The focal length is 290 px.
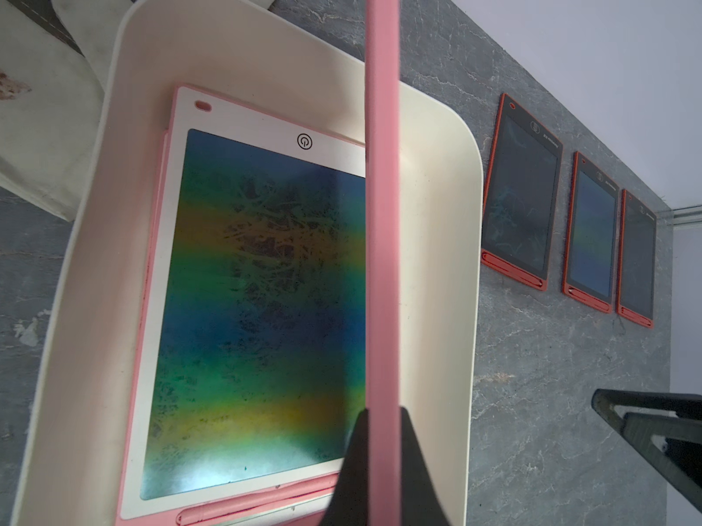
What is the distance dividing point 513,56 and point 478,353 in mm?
392

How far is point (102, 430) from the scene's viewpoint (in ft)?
0.663

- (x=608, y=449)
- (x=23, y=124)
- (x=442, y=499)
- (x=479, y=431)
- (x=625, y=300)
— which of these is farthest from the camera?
(x=625, y=300)

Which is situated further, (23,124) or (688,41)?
(688,41)

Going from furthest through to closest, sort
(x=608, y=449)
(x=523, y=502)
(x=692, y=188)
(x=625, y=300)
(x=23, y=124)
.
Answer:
(x=692, y=188)
(x=625, y=300)
(x=608, y=449)
(x=523, y=502)
(x=23, y=124)

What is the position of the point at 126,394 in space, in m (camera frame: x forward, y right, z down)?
(0.207, -0.146, 0.081)

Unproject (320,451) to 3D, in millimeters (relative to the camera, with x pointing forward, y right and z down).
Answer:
(247, -24, 145)

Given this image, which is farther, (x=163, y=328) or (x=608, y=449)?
(x=608, y=449)

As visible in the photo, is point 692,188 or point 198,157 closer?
point 198,157

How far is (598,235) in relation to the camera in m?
0.465

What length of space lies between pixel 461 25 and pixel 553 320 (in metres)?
0.392

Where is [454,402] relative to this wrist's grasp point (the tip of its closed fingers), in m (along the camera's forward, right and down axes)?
(0.146, 0.079, 0.059)

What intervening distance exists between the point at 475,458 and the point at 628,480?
1.258 feet

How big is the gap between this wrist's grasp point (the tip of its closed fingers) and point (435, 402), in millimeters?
184

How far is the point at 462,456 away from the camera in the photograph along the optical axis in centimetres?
22.9

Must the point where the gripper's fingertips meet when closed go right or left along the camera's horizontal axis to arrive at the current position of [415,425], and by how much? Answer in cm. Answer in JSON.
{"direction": "right", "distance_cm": 5.2}

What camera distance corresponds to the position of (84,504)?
194 mm

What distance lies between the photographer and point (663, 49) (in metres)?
0.352

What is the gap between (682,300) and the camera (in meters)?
0.603

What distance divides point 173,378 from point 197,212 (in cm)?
10.7

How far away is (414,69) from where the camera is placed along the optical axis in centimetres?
32.3

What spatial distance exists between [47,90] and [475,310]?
12.58 inches

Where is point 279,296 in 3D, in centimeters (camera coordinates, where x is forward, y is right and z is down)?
(24.0, -5.6, 2.4)

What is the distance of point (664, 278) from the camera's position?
0.582m

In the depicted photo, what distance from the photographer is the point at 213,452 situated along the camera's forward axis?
0.217m

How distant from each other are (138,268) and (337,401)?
0.575ft

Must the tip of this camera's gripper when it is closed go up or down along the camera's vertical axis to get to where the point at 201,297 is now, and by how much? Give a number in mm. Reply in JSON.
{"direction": "up", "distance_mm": 27}
